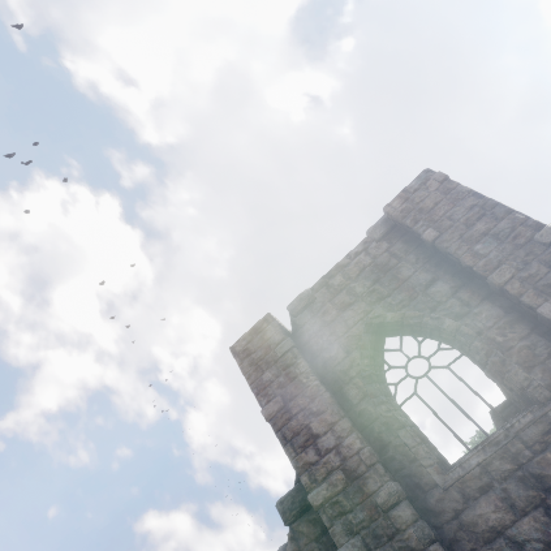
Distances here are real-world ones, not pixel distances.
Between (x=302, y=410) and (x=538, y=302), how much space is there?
14.1 ft

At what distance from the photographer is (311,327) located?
907 cm

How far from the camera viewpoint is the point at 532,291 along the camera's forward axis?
6.65 meters

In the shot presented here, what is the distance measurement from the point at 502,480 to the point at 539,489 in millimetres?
453

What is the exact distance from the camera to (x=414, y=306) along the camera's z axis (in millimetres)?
7969

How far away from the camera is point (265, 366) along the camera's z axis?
8727mm

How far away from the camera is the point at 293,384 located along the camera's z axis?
316 inches

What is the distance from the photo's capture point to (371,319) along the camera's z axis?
835cm

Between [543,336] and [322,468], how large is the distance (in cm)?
411

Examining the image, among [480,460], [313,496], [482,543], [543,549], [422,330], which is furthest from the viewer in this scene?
[422,330]

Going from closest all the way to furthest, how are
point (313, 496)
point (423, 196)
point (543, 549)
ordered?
1. point (543, 549)
2. point (313, 496)
3. point (423, 196)

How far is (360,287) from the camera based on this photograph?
8.97 meters

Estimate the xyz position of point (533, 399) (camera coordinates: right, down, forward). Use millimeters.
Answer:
(3898, 1889, 6097)

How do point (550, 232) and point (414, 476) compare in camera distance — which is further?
point (550, 232)

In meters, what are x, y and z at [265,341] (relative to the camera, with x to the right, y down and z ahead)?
(-0.21, 1.52, 9.14)

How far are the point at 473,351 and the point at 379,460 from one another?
249 cm

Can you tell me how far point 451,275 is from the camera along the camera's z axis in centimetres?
796

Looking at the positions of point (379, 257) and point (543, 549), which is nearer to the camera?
point (543, 549)

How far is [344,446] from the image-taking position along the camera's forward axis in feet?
22.1

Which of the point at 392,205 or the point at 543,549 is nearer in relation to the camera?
the point at 543,549

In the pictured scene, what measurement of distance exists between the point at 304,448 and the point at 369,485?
1.37m

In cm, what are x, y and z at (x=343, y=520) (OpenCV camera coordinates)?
(107, 382, 603)

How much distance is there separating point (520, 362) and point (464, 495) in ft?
7.31
